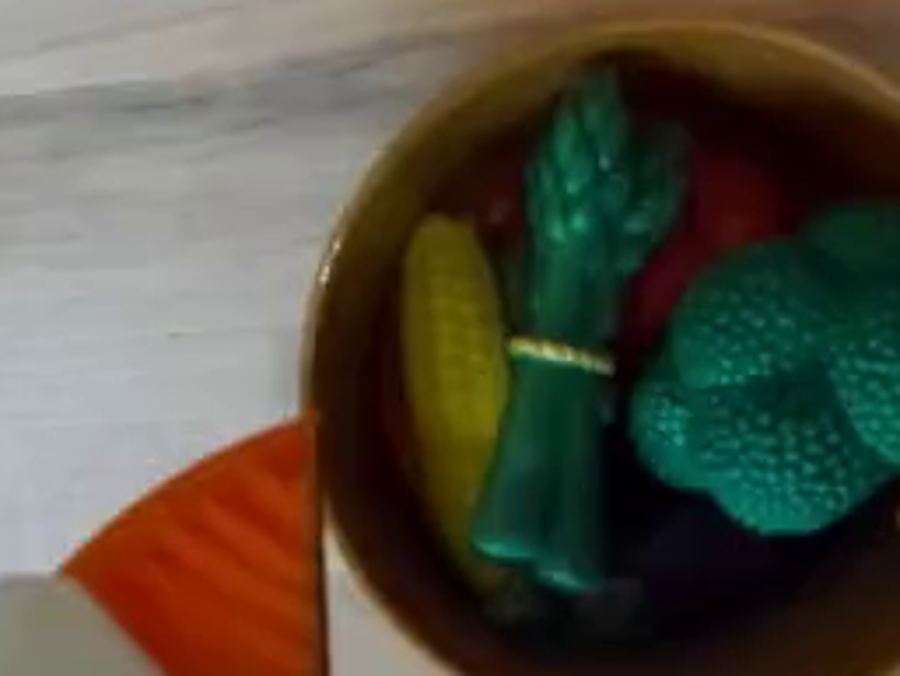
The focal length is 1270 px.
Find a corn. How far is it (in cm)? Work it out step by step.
Position in the image: (450, 369)
Opposite edges: (455, 218), (455, 562)
Size in pixels = 562 - 218 = 344 px
True size: about 7.9 cm
Depth = focal length * true size / size in pixels = 1270 * 7.9 / 344 = 29.2 cm
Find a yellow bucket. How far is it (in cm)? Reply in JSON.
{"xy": [386, 509], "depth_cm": 29.4}
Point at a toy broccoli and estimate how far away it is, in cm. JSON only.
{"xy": [828, 369], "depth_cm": 23.2}
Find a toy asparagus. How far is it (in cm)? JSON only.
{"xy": [562, 334], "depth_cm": 27.6}
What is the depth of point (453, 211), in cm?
29.4
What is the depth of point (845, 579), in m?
0.272
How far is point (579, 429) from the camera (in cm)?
27.6
